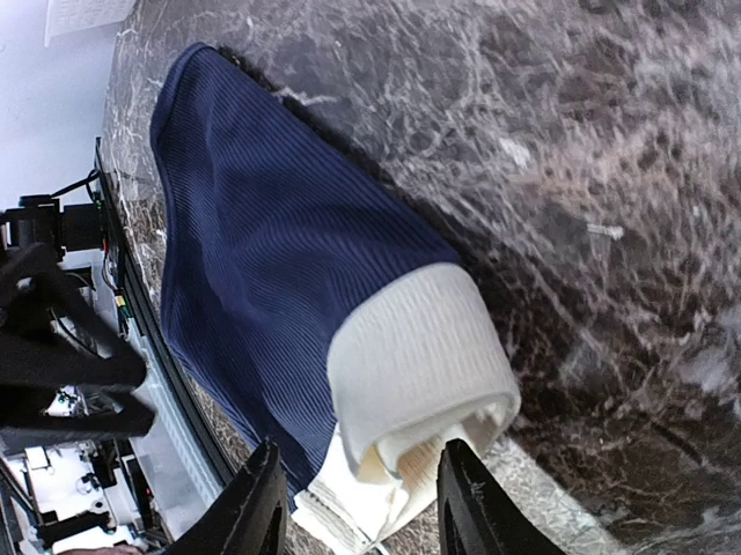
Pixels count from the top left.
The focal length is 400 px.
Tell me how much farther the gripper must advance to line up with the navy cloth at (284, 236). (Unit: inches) 2.6 inches.
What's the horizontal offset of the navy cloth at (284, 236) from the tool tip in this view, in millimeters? Left: 27 millimeters.
